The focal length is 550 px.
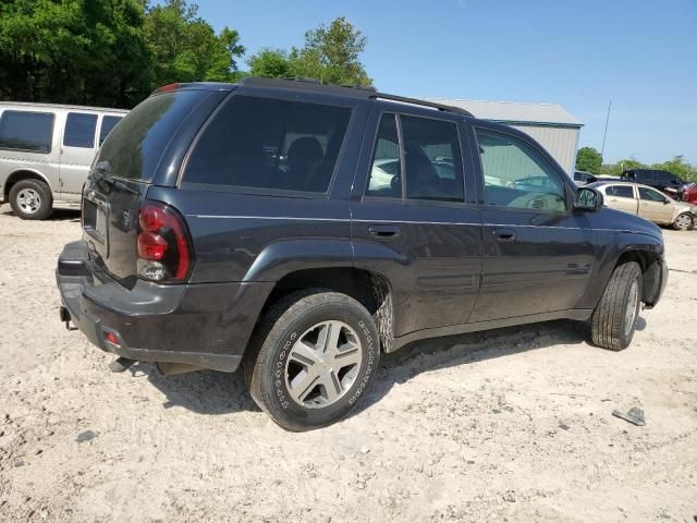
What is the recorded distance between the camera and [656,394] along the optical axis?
4082 millimetres

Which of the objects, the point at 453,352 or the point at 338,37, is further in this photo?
the point at 338,37

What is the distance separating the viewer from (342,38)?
132 ft

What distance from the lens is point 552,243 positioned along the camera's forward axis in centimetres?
415

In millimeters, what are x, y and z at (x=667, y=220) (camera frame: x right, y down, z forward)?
(10143, -1300, 17547)

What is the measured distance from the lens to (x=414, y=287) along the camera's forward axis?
133 inches

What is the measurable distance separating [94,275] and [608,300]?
408 centimetres

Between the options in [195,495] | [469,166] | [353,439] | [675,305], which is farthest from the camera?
[675,305]

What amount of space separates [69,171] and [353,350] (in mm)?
8121

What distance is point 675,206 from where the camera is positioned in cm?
1741

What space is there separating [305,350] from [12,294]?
3708mm

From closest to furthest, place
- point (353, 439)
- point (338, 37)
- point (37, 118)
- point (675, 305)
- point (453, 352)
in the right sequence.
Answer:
point (353, 439)
point (453, 352)
point (675, 305)
point (37, 118)
point (338, 37)

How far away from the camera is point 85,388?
348 centimetres

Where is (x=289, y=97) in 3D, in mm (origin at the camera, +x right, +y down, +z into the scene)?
(-328, -906, 3045)

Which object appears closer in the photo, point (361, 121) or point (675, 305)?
point (361, 121)

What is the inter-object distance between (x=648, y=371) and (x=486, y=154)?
2.34 m

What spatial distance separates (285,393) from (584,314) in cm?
295

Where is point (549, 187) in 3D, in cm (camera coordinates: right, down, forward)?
(157, -58, 432)

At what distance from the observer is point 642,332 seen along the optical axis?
569 centimetres

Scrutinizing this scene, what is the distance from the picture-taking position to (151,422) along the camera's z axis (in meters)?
3.16

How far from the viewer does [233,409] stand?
133 inches

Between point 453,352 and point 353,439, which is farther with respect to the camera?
point 453,352

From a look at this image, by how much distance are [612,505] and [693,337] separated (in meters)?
3.71
